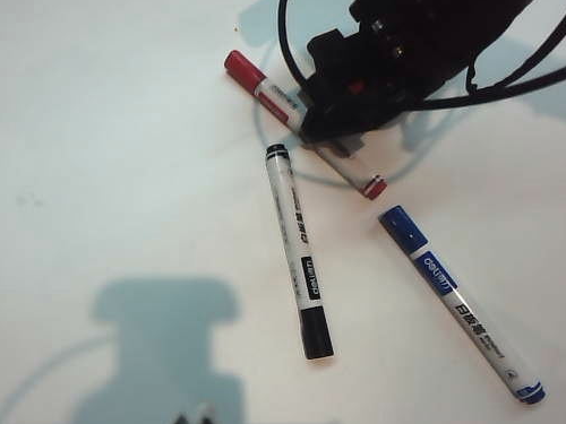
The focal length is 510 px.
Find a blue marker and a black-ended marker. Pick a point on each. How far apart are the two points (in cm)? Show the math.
Blue marker: at (500, 355), depth ≈ 31.5 cm
Black-ended marker: at (315, 331), depth ≈ 31.9 cm
Gap across the image ≈ 11.3 cm
Depth gap = 31.9 - 31.5 = 0.4 cm
Distance = √(gap across the image² + depth gap²) = √(11.3² + 0.4²) = 11.3 cm
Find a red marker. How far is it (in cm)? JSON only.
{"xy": [370, 184], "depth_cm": 34.5}
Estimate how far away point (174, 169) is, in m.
0.359
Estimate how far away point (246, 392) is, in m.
0.321
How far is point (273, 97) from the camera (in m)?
0.362
